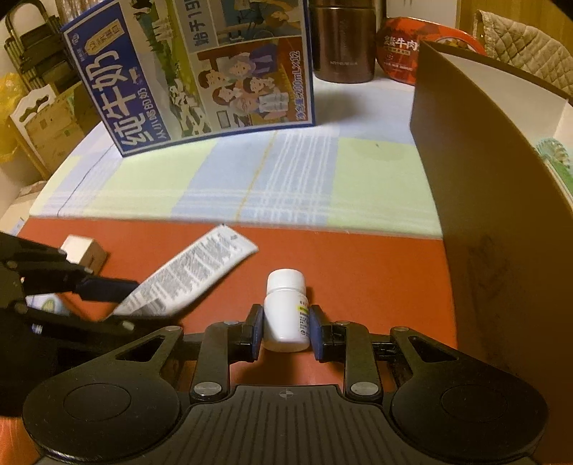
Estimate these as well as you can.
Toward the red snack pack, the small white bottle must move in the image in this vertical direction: up.
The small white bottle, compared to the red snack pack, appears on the left side in the image.
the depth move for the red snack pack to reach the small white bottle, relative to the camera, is closer
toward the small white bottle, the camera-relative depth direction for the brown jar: closer
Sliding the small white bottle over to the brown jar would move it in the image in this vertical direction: up.
